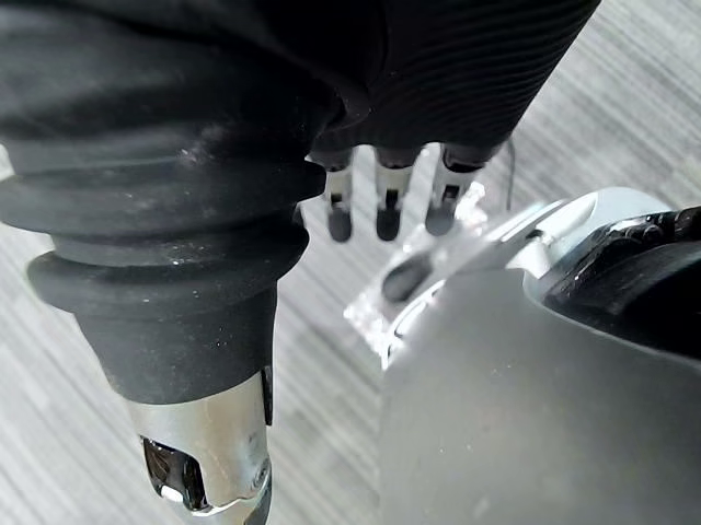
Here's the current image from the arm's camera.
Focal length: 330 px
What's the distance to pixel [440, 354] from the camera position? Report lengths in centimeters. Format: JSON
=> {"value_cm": 15.9}
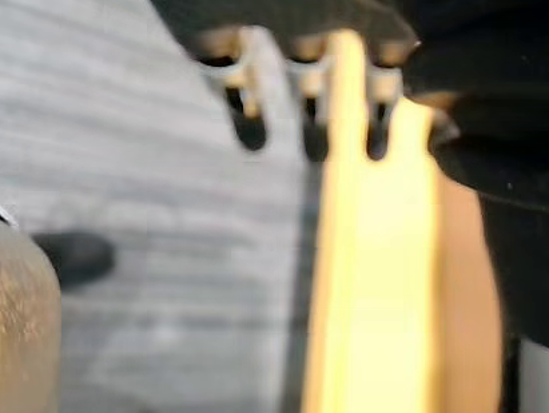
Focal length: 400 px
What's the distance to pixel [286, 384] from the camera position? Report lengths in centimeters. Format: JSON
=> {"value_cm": 59.0}
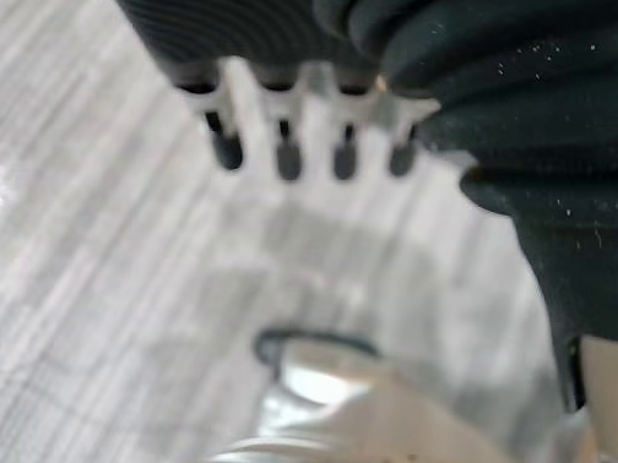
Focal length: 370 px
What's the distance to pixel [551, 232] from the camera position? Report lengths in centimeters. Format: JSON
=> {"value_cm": 6.7}
